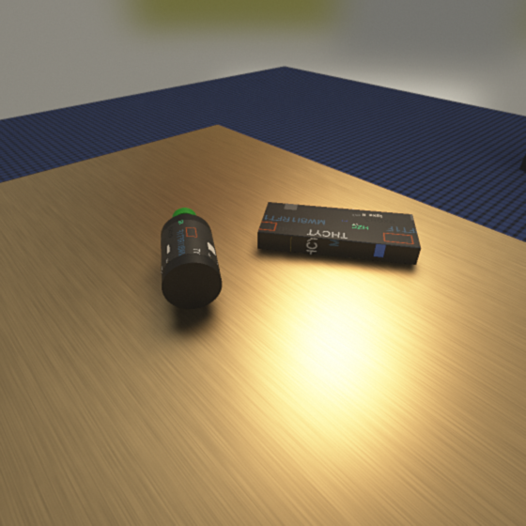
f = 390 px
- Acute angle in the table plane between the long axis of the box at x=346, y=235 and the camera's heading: 80°
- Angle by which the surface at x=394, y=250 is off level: 88°
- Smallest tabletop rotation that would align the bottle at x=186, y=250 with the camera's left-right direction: 78°
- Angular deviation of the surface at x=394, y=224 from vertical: 90°
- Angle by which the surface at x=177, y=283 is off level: 90°
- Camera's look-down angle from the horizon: 37°
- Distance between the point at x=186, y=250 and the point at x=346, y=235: 192 millimetres
